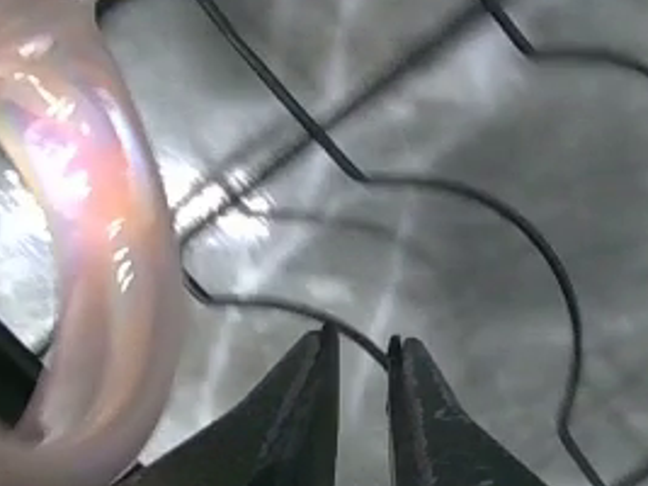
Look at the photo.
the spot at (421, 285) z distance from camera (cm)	19.4
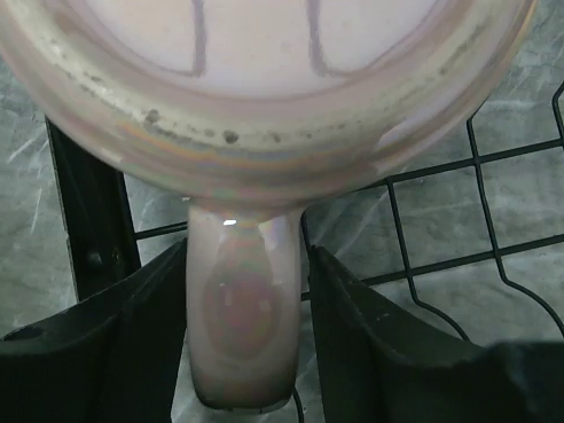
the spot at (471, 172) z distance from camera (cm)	20.2
